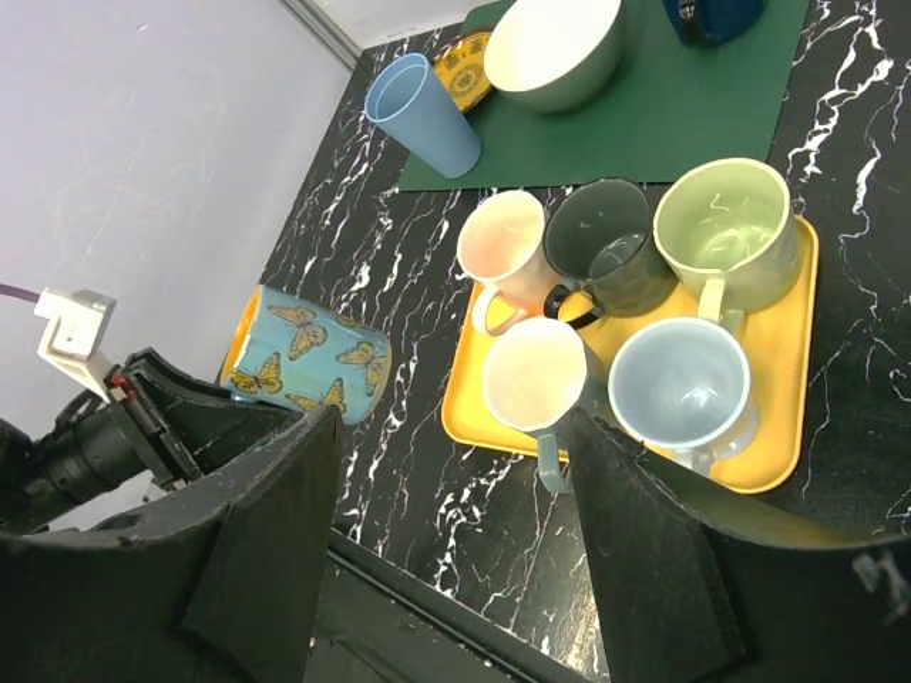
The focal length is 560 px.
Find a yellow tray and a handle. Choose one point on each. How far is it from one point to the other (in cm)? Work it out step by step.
Yellow tray: at (776, 333), depth ≈ 41.0 cm
Handle: at (548, 454), depth ≈ 37.0 cm
Offset across the image ≈ 19.4 cm
Depth offset = 41.0 − 37.0 = 4.0 cm
Total distance = √(offset across the image² + depth offset²) = √(19.4² + 4.0²) = 19.8 cm
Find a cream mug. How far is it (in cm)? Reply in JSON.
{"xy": [498, 252], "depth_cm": 52.7}
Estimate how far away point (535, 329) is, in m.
0.398
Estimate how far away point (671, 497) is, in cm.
8.6
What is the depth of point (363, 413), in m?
0.442
